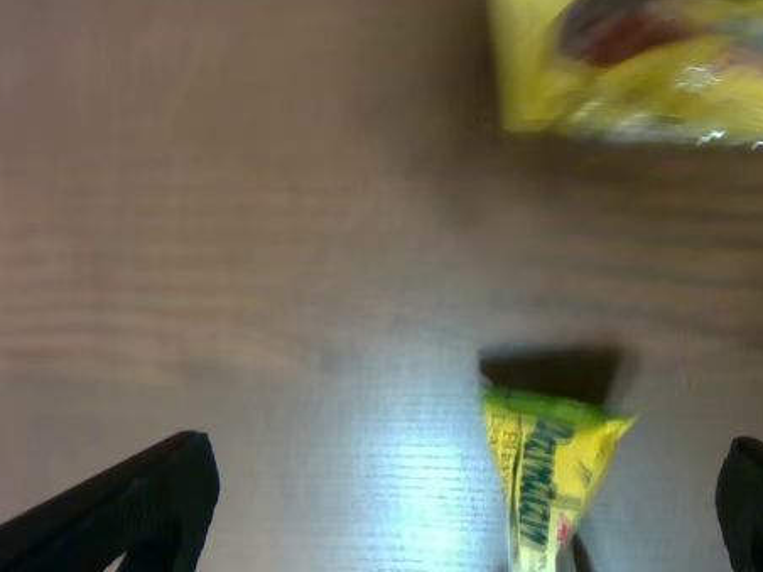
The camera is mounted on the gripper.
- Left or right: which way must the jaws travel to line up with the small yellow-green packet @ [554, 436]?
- Right.
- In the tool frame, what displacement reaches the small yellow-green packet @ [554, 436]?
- Right by 3.1 cm, down by 5.9 cm and forward by 6.9 cm.
